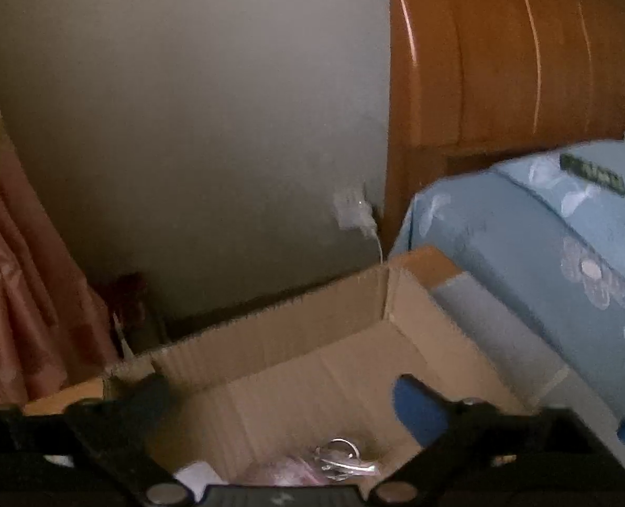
How far off is the spot at pixel (504, 249) from whoever took this picture? Answer: About 24.1 inches.
distance camera the spot at pixel (138, 115) Answer: About 26.3 inches.
Give me the depth of the spot at pixel (262, 248). Answer: About 38.1 inches.
